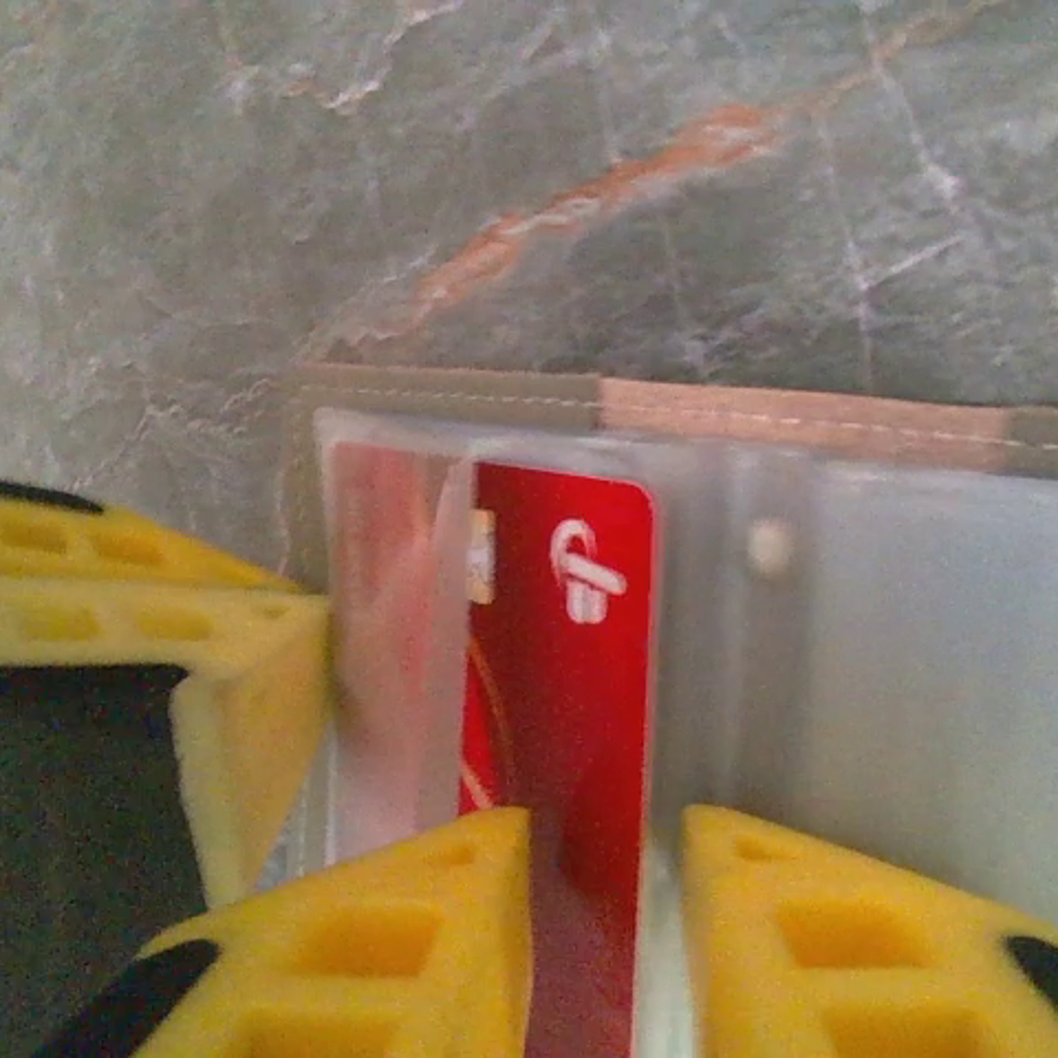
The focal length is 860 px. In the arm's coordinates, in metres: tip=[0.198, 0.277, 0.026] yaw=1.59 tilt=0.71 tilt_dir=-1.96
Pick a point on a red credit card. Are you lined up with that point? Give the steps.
Red credit card: at (560, 662)
Where the gripper would land if lowered straight down: (613, 841)
Error right in the picture ≈ -0.008 m
Error up in the picture ≈ 0.018 m
Picture right, in the arm's axes = (cos(yaw), sin(yaw)) = (cos(1.59), sin(1.59)) = (-0.019, 1.000)
Picture up, in the arm's axes = (-sin(yaw), cos(yaw)) = (-1.000, -0.019)
Move = error right * picture right + error up * picture up = -0.008 * (-0.019, 1.000) + 0.018 * (-1.000, -0.019) = (-0.018, -0.008) m
Goal = tip + move = (0.198, 0.277) + (-0.018, -0.008) = (0.180, 0.269) m
Length of the move = sqrt((-0.018)^2 + (-0.008)^2) = 0.01970 m
Lined up (within 0.02 m)? 0.01970 < 0.02, so yes
